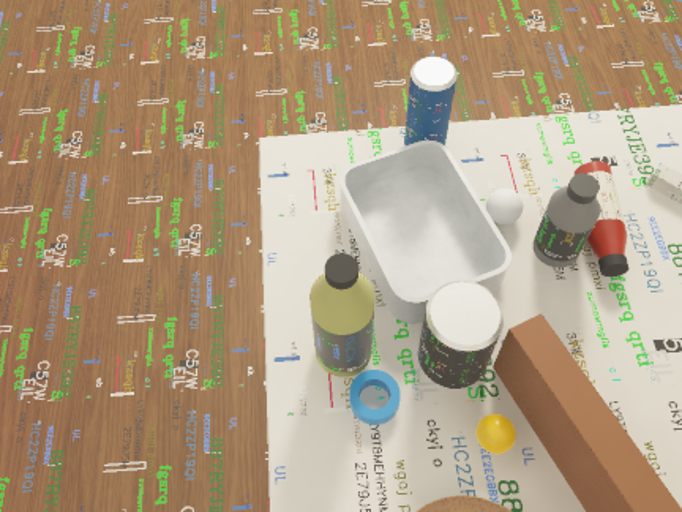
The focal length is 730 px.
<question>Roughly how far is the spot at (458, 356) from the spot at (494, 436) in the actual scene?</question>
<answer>89mm</answer>
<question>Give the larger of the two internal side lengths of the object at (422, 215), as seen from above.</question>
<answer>185mm</answer>
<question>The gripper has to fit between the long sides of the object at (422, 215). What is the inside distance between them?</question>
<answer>128mm</answer>
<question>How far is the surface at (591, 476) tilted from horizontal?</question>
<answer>90 deg</answer>
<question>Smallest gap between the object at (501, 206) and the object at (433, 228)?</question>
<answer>15mm</answer>
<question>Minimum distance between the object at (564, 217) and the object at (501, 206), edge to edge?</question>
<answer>25mm</answer>
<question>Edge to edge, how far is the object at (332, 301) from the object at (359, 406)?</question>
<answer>7mm</answer>
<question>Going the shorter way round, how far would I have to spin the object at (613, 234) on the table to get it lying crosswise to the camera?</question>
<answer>90 deg</answer>
